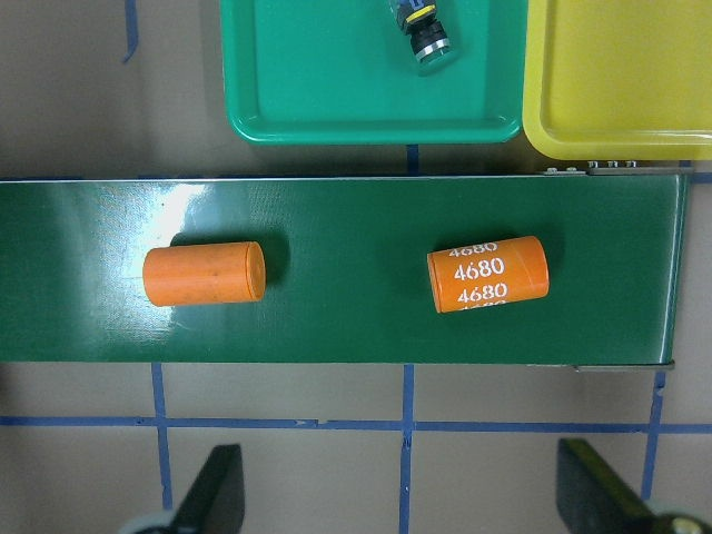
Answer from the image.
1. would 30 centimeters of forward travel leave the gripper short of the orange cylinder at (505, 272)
No
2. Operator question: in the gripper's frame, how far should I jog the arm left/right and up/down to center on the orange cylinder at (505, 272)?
Right: 95 millimeters, up: 30 millimeters
